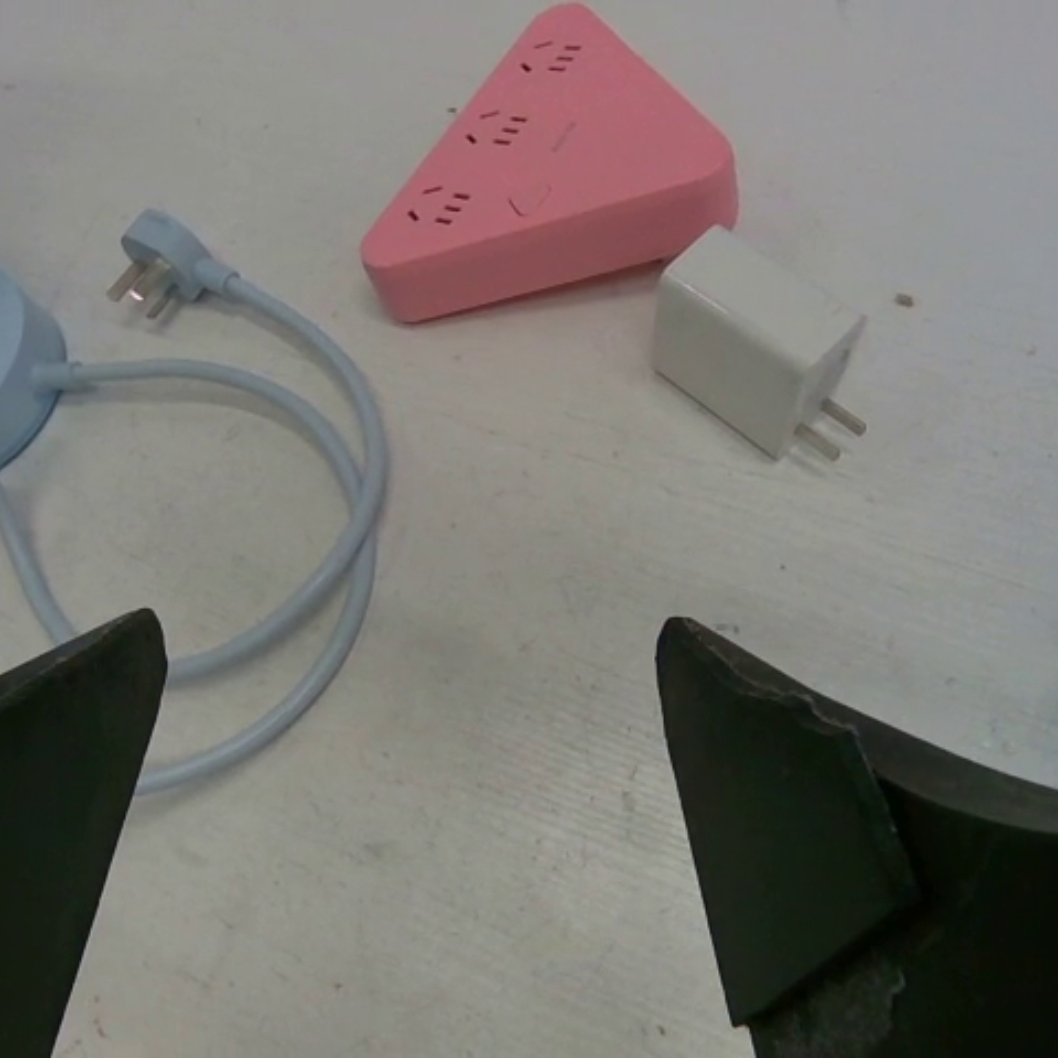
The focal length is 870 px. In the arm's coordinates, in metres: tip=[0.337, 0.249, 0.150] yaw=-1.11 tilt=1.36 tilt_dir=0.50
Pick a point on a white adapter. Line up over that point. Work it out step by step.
White adapter: at (754, 340)
Where the gripper would land: (503, 785)
Gap right in the picture ≈ 0.084 m
Gap up in the picture ≈ 0.115 m
Picture right, in the arm's axes = (cos(yaw), sin(yaw)) = (cos(-1.11), sin(-1.11)) = (0.445, -0.896)
Picture up, in the arm's axes = (-sin(yaw), cos(yaw)) = (0.896, 0.445)
Move = gap right × picture right + gap up × picture up = 0.084 × (0.445, -0.896) + 0.115 × (0.896, 0.445) = (0.140, -0.024) m
New position = tip + move = (0.337, 0.249) + (0.140, -0.024) = (0.477, 0.225) m
Distance to move = √(0.140² + (-0.024)²) = 0.142 m
Lined up before the move (within 0.02 m)? 0.142 ≥ 0.02, so no
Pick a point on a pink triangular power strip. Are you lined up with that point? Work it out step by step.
Pink triangular power strip: at (578, 170)
Where the gripper would land: (503, 785)
Gap right in the picture ≈ 0.037 m
Gap up in the picture ≈ 0.201 m
Picture right, in the arm's axes = (cos(yaw), sin(yaw)) = (cos(-1.11), sin(-1.11)) = (0.445, -0.896)
Picture up, in the arm's axes = (-sin(yaw), cos(yaw)) = (0.896, 0.445)
Move = gap right × picture right + gap up × picture up = 0.037 × (0.445, -0.896) + 0.201 × (0.896, 0.445) = (0.197, 0.056) m
New position = tip + move = (0.337, 0.249) + (0.197, 0.056) = (0.534, 0.305) m
Distance to move = √(0.197² + 0.056²) = 0.205 m
Lined up (within 0.02 m)? 0.205 ≥ 0.02, so no
